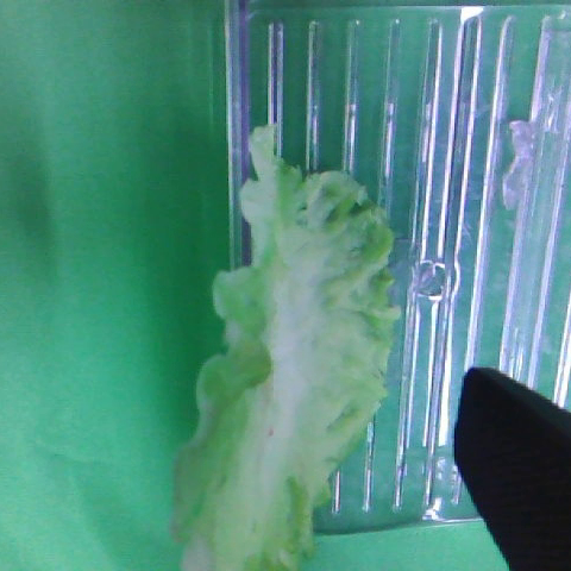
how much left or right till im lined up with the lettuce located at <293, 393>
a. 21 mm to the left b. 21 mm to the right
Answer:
b. 21 mm to the right
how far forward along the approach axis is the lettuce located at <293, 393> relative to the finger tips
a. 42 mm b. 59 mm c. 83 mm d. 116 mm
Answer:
a. 42 mm
